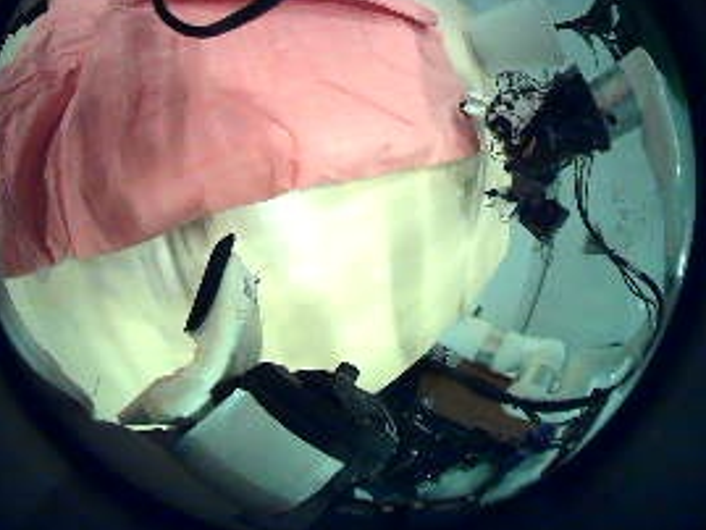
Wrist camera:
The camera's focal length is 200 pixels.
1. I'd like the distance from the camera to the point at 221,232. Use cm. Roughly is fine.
Around 13 cm.
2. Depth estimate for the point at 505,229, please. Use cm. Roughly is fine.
Around 53 cm.
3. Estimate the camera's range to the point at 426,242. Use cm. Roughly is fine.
Around 27 cm.
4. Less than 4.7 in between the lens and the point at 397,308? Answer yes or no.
No.
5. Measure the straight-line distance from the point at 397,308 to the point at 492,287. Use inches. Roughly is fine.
Around 50 in.
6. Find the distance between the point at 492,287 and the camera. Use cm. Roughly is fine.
Around 121 cm.
